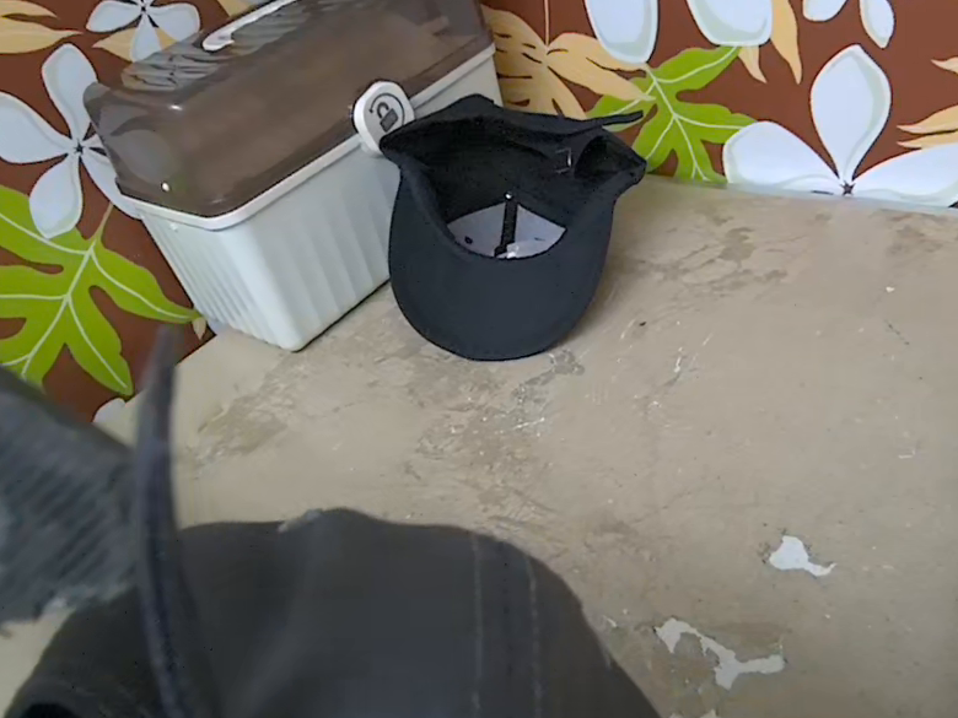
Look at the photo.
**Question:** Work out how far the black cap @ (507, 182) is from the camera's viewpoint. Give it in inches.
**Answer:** 29.5 in

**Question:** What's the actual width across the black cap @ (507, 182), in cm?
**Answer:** 16.9 cm

